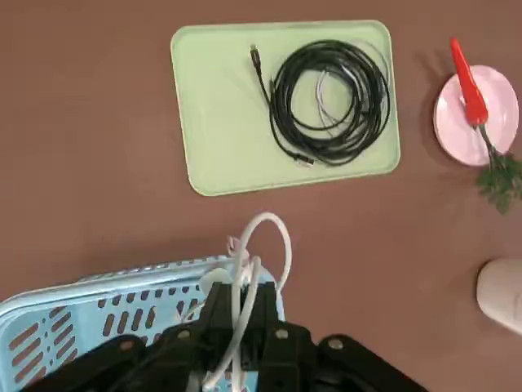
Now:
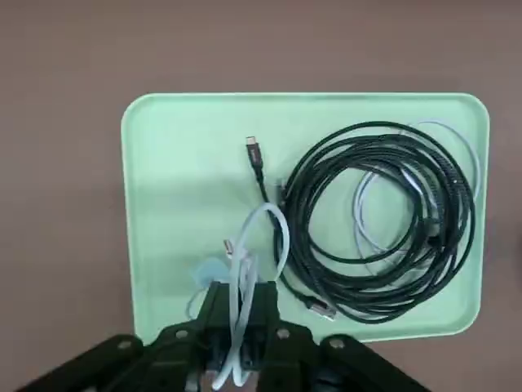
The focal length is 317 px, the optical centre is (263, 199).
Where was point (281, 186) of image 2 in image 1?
[272, 81]
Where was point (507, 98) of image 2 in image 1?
[400, 24]
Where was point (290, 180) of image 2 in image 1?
[277, 77]
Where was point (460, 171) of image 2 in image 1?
[377, 68]
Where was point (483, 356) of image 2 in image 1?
[406, 187]
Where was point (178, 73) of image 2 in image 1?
[202, 14]
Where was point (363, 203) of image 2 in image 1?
[322, 92]
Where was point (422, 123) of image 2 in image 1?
[352, 40]
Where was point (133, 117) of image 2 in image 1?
[178, 43]
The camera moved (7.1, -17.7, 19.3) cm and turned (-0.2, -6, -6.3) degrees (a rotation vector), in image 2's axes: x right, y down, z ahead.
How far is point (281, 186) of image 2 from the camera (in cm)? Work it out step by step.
Same point in image 1: (272, 81)
Lens distortion: small
Corrected for the turn = (272, 81) rotated by (0.2, 6, 6.3) degrees = (319, 82)
Shift in y = 82 - 186 = -104 px
Pixels from centre = 82 - 199 = -117 px
Depth = (focal length * move down - pixels from centre * move ahead) / shift = (317 * (-17.7) - (-117) * 19.3) / (-104) = (-5610.9 - (-2258.1)) / (-104) = -3352.8 / (-104) = 32.2 cm
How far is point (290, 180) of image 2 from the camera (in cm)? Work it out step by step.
Same point in image 1: (277, 77)
Lens distortion: small
Corrected for the turn = (277, 77) rotated by (0.2, 6, 6.3) degrees = (324, 78)
Shift in y = 78 - 180 = -102 px
Pixels from centre = 78 - 199 = -121 px
Depth = (focal length * move down - pixels from centre * move ahead) / shift = (317 * (-17.7) - (-121) * 19.3) / (-102) = (-5610.9 - (-2335.3)) / (-102) = -3275.6 / (-102) = 32.1 cm
